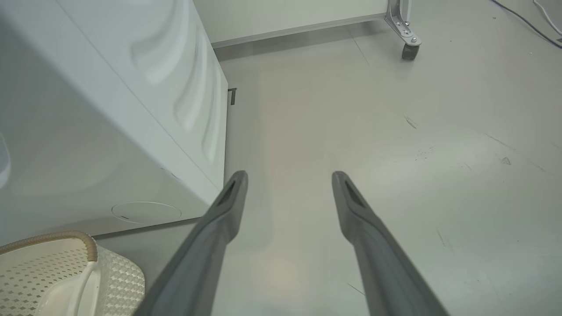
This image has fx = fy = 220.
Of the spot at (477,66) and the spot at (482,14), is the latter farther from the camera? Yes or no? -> yes
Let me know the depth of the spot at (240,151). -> It's about 54.1 centimeters away.
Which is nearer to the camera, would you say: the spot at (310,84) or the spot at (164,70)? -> The spot at (164,70), I think.
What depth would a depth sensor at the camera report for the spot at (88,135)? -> I'd say 21.4 centimeters.
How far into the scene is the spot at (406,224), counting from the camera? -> It's about 38.0 centimeters away.
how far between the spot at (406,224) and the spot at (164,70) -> About 47.3 centimeters.
